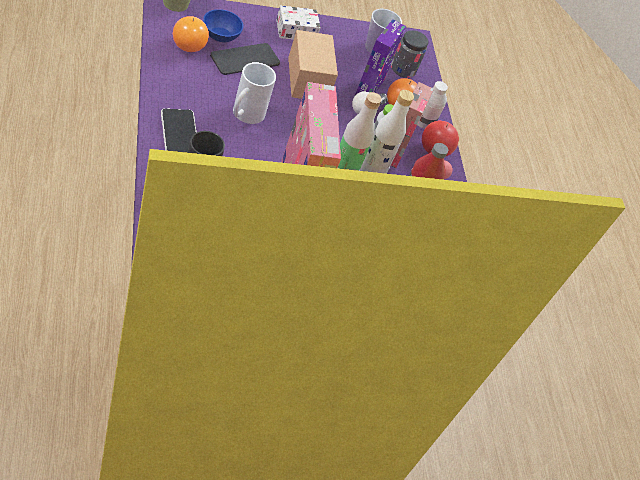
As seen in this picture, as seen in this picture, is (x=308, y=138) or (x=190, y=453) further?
(x=190, y=453)

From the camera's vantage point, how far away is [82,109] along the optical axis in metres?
3.092

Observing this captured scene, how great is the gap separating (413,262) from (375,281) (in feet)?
0.258

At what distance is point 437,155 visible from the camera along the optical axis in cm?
174.7

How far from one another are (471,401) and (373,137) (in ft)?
4.064

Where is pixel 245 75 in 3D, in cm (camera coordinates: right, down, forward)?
(-16.0, -35.3, 191.6)

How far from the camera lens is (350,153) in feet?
6.021

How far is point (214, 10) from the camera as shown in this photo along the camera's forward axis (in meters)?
2.091

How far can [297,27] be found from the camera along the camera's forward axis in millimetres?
2131

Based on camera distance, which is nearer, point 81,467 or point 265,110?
point 265,110

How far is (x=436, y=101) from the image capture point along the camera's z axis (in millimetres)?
2022

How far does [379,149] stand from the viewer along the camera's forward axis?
1867mm

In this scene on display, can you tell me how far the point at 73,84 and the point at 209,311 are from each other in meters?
1.856

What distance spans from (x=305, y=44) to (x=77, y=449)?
121.7 centimetres

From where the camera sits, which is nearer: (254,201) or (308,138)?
(254,201)

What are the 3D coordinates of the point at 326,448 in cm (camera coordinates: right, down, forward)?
(1.5, 48.5, 207.4)

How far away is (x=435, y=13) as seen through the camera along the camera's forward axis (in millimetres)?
3965

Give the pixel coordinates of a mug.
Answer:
[254,93]
